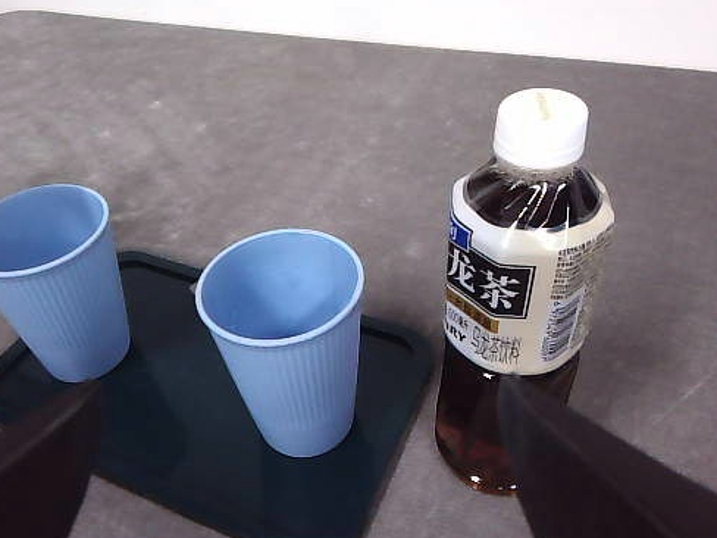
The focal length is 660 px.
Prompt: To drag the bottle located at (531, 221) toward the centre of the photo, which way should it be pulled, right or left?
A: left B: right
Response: A

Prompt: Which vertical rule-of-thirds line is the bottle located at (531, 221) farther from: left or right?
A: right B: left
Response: B

